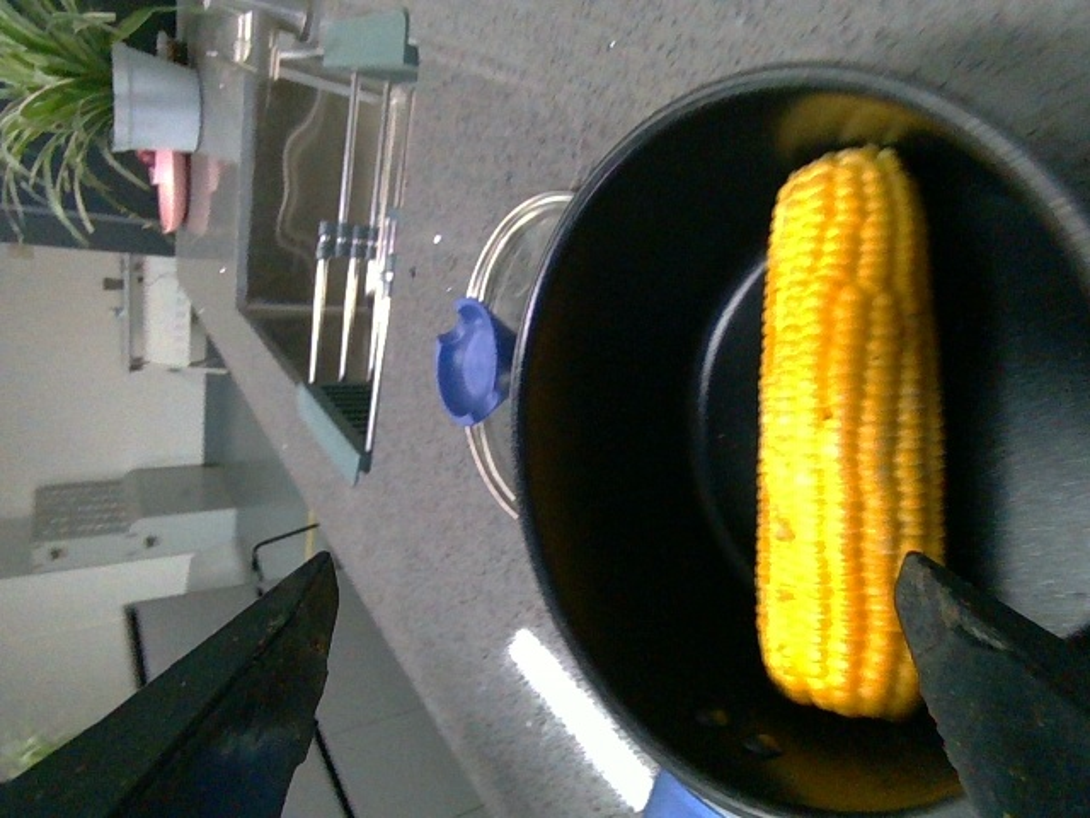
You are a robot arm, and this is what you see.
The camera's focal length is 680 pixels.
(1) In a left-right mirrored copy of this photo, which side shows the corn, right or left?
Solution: left
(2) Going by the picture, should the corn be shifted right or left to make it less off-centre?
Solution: left
